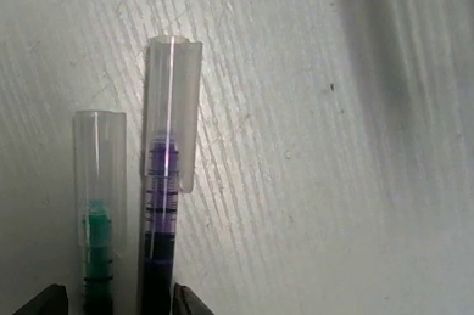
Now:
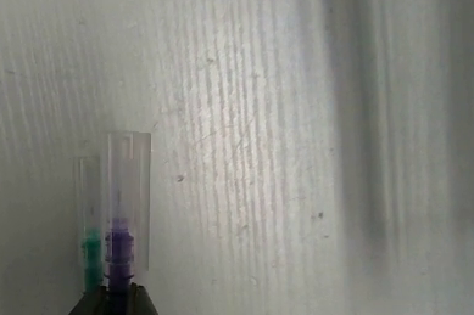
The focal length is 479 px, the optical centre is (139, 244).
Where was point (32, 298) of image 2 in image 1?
[7, 251]
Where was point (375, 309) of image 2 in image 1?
[412, 188]
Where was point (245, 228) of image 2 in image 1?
[247, 117]
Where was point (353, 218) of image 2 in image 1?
[370, 83]
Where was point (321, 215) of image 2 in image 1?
[332, 87]
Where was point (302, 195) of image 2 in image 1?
[307, 65]
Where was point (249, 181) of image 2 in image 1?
[242, 59]
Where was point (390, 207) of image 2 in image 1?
[409, 63]
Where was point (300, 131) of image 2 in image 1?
out of view
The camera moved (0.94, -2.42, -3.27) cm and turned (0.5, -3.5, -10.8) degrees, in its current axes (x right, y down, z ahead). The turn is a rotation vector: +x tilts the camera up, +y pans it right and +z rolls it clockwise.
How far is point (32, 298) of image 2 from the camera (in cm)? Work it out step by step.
Same point in image 1: (7, 251)
Lens distortion: small
Without the rotation = (7, 251) rotated by (-0.5, 3.5, 10.8) degrees = (38, 233)
Parallax in y = 233 - 298 = -65 px
Pixels from centre = 233 - 244 = -11 px
Depth = (focal length · move down - pixels from centre · move ahead) / parallax = (479 · (-2.42) - (-11) · (-3.27)) / (-65) = (-1159.18 - 35.97) / (-65) = -1195.15 / (-65) = 18.4 cm
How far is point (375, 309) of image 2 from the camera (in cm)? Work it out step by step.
Same point in image 1: (412, 188)
Lens distortion: small
Without the rotation = (412, 188) rotated by (-0.5, 3.5, 10.8) degrees = (457, 247)
Parallax in x = 457 - 375 = 82 px
Pixels from centre = 457 - 139 = 318 px
Depth = (focal length · move right - pixels from centre · move ahead) / parallax = (479 · 0.94 - 318 · (-3.27)) / 82 = (450.26 - (-1039.86)) / 82 = 1490.12 / 82 = 18.2 cm
